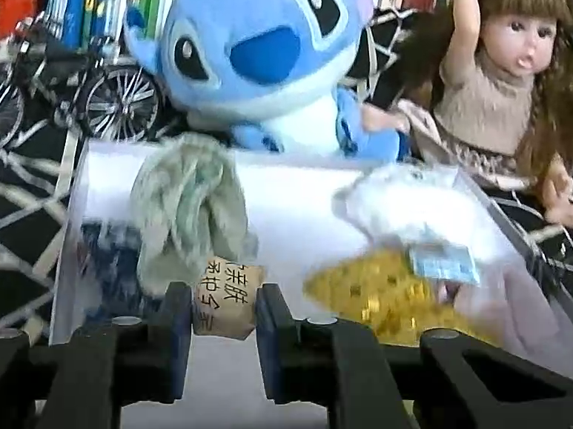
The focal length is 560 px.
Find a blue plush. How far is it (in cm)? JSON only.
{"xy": [253, 51], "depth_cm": 35.8}
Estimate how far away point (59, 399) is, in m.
0.07
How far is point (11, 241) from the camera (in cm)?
32.2
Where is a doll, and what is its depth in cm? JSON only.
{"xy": [496, 68], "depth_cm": 45.3}
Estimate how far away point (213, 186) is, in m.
0.27
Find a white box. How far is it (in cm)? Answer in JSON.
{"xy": [224, 409], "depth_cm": 21.2}
